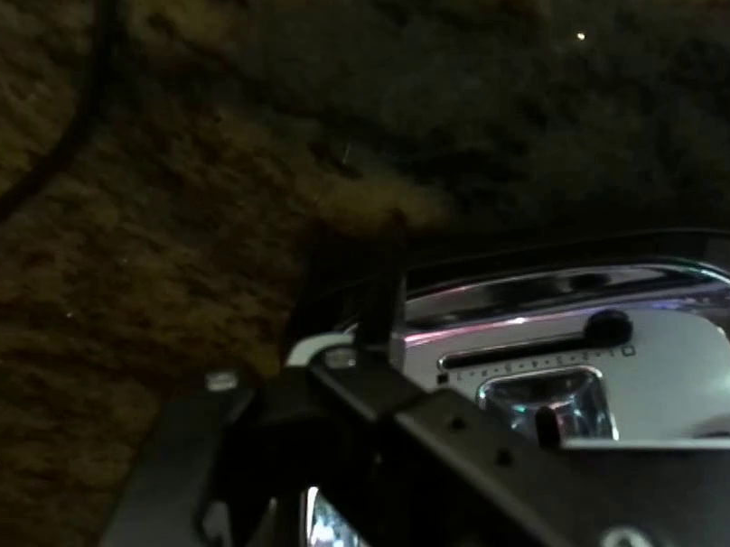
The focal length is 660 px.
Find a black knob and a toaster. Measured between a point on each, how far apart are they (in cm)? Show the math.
Black knob: at (609, 329), depth ≈ 19.0 cm
Toaster: at (676, 376), depth ≈ 18.0 cm
Gap in the image plane ≈ 2.0 cm
Depth gap = 19.0 − 18.0 = 1.0 cm
Distance = √(gap in the image plane² + depth gap²) = √(2.0² + 1.0²) = 2.2 cm
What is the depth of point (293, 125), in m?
0.20
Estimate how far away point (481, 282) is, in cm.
19.7
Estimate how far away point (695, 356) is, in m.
0.18
